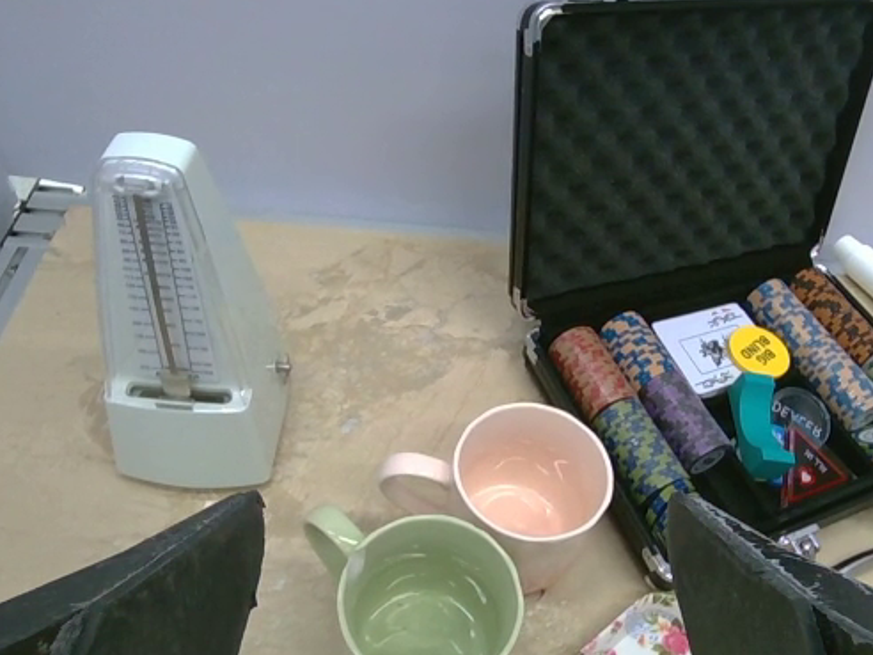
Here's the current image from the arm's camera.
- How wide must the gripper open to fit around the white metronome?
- 9.4 cm
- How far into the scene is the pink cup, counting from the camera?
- 44.3 cm
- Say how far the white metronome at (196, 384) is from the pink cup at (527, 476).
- 20.5 cm
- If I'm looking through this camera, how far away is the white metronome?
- 38.9 cm
